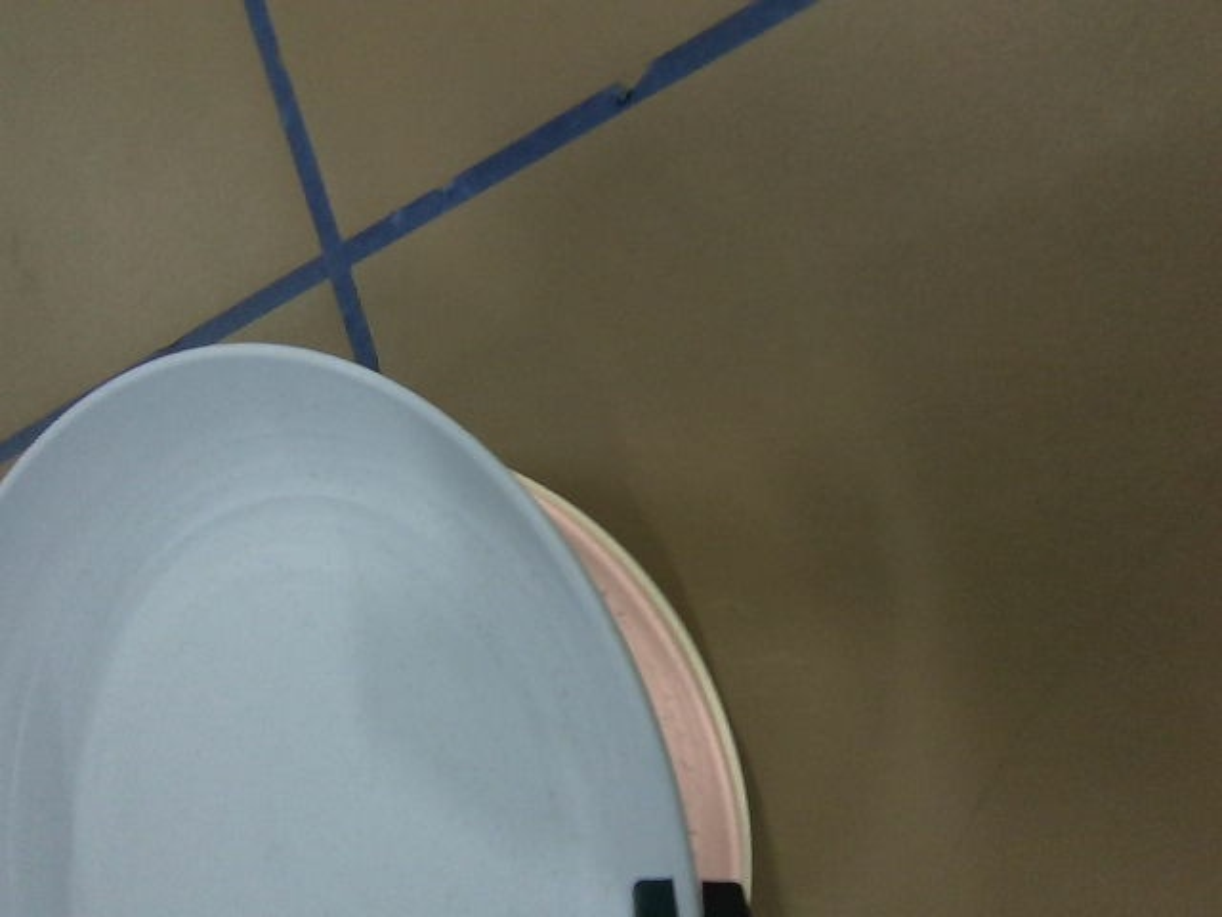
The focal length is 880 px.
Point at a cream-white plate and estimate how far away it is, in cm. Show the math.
Location: (726, 774)
Opposite edges: (584, 514), (751, 878)
Size in pixels = √((751 - 584)² + (878 - 514)²) = 400 px
Physical size ≈ 11.5 cm
Distance = focal length · physical size / size in pixels = 880 · 11.5 / 400 = 25.3 cm
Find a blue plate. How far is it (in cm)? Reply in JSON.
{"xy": [289, 669], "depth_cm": 20.0}
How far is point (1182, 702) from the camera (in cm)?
22.4
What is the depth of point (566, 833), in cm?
18.0
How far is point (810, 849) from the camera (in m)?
0.263
